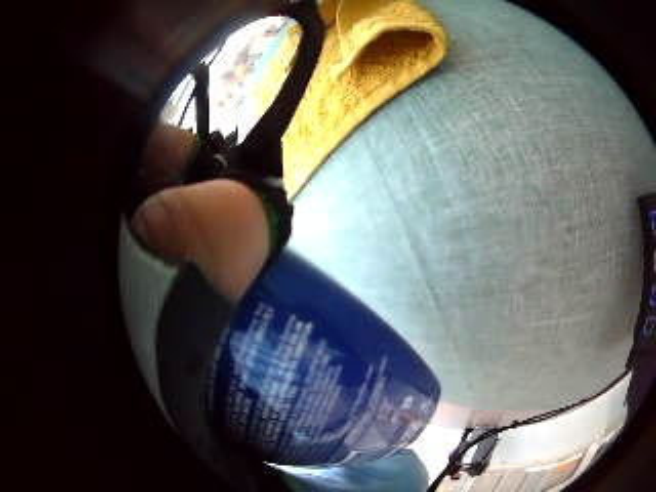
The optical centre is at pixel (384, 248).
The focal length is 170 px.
Would you say pixel (388, 275) lies more than 0.2 m from where the camera is? Reply YES or NO.
NO
Would you say pixel (439, 138) lies more than 0.1 m from where the camera is? Reply YES or NO.
NO
Would you say pixel (408, 279) lies more than 0.15 m from where the camera is? Reply YES or NO.
NO
Would you say pixel (298, 117) lies more than 0.2 m from where the camera is? Reply YES or NO.
NO
Would you say pixel (474, 339) lies more than 0.06 m from where the camera is? Reply YES or NO.
YES
Would you say pixel (376, 128) lies more than 0.04 m from where the camera is? Reply YES or NO.
YES
What distance separates pixel (515, 322) from the camera, in m? A rough figure will do.
0.08 m
